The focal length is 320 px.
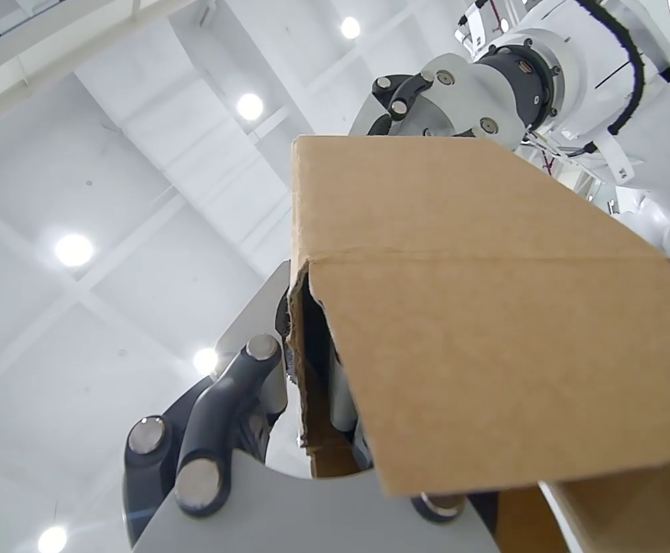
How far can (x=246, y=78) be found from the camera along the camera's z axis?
579.1cm

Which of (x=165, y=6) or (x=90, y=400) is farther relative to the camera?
(x=90, y=400)

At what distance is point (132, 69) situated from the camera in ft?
14.775

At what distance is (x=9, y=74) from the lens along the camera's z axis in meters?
3.638

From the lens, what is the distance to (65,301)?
5220mm

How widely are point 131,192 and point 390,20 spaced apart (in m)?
6.120

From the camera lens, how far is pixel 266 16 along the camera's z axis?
536.2 centimetres

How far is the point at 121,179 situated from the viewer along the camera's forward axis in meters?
5.303

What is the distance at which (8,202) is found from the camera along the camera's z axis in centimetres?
466.7

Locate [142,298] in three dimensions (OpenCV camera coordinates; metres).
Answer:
(-3.561, 0.422, 5.719)

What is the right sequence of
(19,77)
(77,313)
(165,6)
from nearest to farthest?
1. (19,77)
2. (165,6)
3. (77,313)

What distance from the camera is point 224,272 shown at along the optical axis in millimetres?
6222

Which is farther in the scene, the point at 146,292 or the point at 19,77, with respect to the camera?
the point at 146,292

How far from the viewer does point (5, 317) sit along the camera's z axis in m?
4.916

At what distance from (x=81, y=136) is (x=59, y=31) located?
67.52 inches

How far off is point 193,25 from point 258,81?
1.392 metres

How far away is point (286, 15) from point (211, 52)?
152.1cm

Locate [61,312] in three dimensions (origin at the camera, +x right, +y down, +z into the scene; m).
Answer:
(-4.702, 0.627, 5.221)

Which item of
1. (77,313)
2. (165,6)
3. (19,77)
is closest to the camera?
(19,77)

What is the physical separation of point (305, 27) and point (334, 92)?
4.123 feet

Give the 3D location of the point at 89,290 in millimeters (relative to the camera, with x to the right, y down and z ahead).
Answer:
(-4279, 267, 5337)

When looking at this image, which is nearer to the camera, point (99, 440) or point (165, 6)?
point (165, 6)

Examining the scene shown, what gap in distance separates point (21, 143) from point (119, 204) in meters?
1.630
